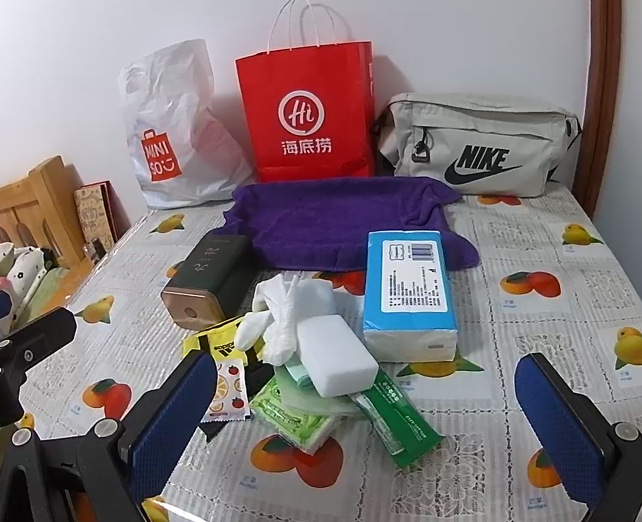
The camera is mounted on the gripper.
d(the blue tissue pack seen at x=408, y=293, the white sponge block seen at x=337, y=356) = 3.9 inches.
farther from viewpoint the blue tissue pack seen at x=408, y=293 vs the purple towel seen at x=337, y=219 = The purple towel.
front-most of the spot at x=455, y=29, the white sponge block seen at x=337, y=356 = The white sponge block seen at x=337, y=356.
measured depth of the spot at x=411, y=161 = 23.3 inches.
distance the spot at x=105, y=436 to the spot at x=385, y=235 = 15.2 inches.
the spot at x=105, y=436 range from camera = 2.6 inches.
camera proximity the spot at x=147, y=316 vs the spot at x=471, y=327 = The spot at x=471, y=327.
